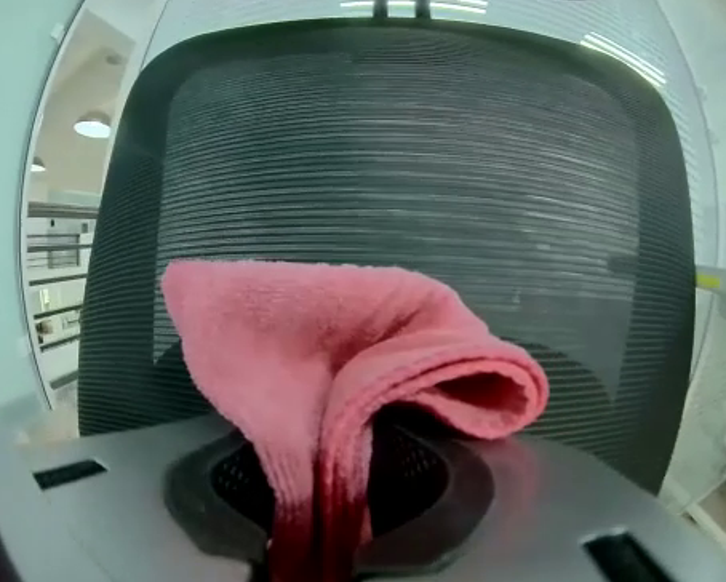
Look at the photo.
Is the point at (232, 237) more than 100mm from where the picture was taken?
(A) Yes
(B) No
A
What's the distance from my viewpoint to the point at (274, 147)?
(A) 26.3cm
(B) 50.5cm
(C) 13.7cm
C
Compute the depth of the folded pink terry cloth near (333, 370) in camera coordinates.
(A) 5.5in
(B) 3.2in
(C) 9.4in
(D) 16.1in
B
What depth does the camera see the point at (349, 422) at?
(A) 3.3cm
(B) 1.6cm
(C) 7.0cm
C
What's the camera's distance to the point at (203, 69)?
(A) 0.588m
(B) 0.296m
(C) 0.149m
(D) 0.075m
C
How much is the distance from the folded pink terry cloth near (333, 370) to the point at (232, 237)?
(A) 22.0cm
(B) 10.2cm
B
